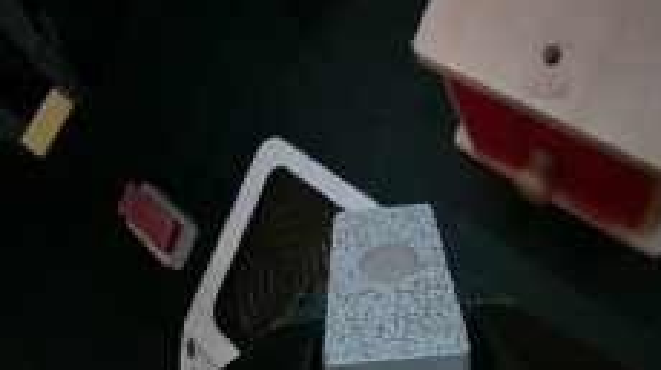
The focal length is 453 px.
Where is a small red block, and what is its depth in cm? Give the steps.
Position in the image: (162, 219)
Edges: (140, 227), (159, 206)
Size in the image = sqrt((159 - 140)**2 + (227 - 206)**2) = 28 px
True size ~ 2.8 cm
Distance = focal length * true size / size in the image = 453 * 2.8 / 28 = 45.3 cm
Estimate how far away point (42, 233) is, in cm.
56.8
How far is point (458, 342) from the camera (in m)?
0.099
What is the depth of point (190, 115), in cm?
48.3
